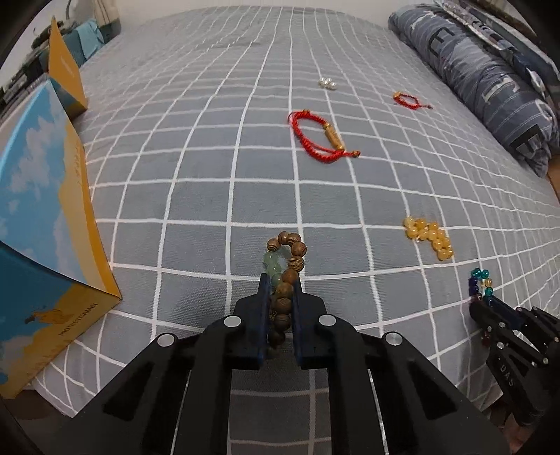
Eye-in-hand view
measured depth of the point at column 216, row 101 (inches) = 9
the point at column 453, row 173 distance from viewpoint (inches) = 8
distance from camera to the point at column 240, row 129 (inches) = 8
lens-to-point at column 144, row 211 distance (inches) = 6
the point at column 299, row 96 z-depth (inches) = 9
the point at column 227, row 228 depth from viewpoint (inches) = 6
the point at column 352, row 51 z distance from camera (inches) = 17
